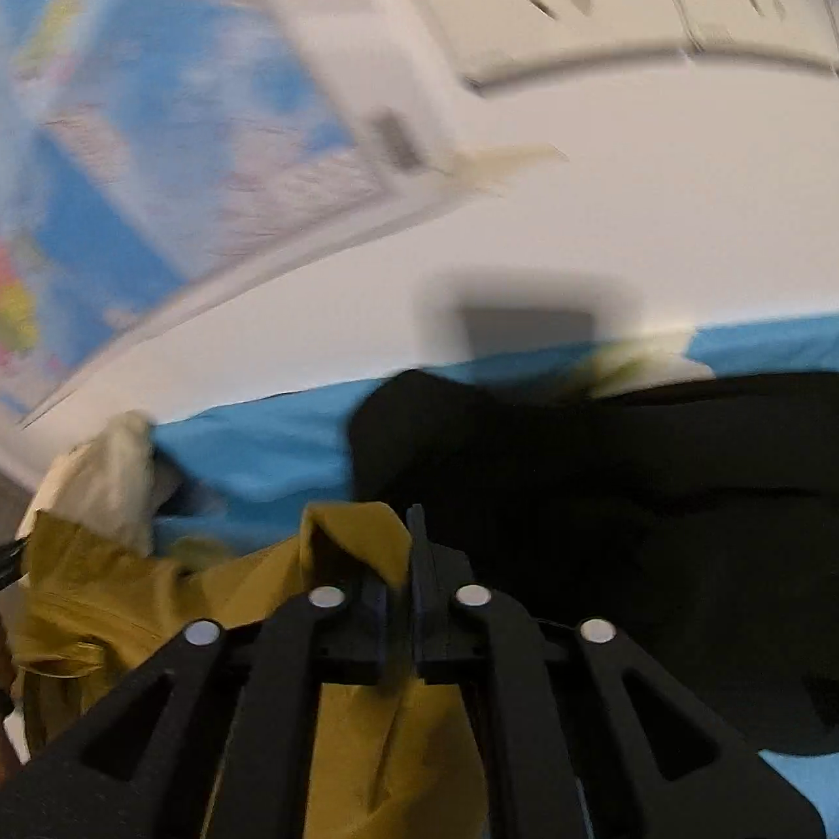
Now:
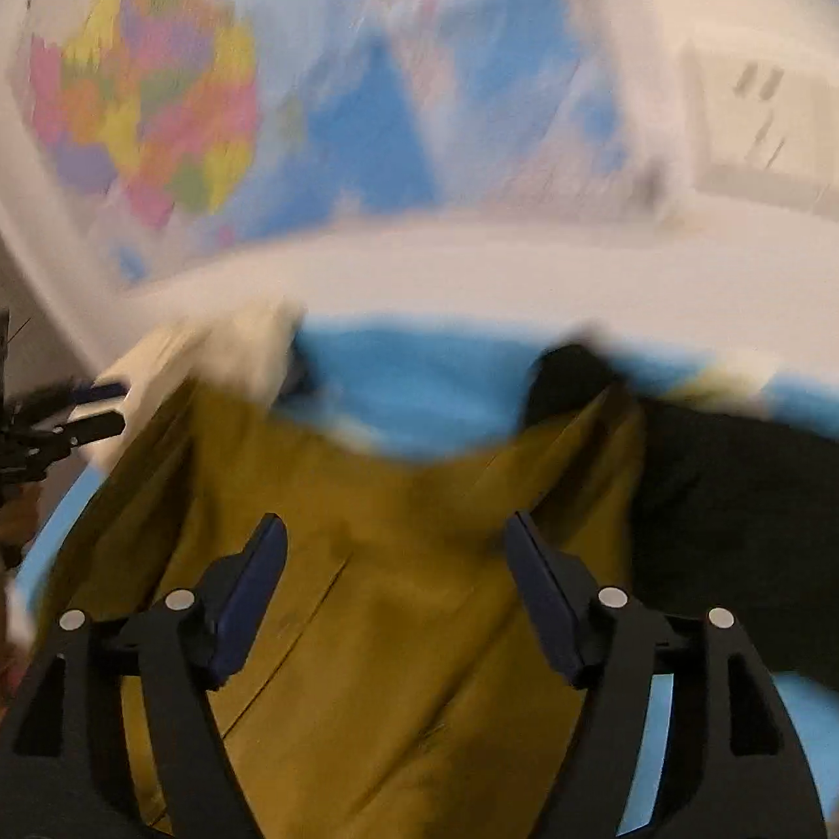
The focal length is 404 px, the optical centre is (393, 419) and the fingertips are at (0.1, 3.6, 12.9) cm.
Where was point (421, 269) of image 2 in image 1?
[212, 346]
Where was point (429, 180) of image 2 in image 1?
[159, 256]
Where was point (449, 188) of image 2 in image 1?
[178, 256]
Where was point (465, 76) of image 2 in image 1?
[130, 131]
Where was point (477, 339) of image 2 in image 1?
[314, 395]
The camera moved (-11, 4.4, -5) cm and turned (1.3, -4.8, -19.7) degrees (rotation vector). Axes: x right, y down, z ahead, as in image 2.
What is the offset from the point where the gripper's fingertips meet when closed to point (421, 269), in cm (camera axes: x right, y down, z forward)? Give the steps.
In image 1: (212, 346)
Lens distortion: too large to triangulate
Estimated depth ≈ 32.8 cm
Right of the camera ≈ 2.4 cm
Down from the camera ≈ -12.8 cm
From the fingertips = (right, down, depth) - fingertips = (2.4, -12.8, 32.8) - (0.1, 3.6, 12.9) = (2.3, -16.4, 19.9) cm
If I closed now, would that point be between the fingertips? no
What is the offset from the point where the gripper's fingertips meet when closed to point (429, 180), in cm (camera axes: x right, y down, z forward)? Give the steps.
In image 1: (159, 256)
Lens distortion: too large to triangulate
Estimated depth ≈ 26.2 cm
Right of the camera ≈ 2.7 cm
Down from the camera ≈ -17.8 cm
From the fingertips = (right, down, depth) - fingertips = (2.7, -17.8, 26.2) - (0.1, 3.6, 12.9) = (2.6, -21.4, 13.3) cm
If I closed now, would that point be between the fingertips? no
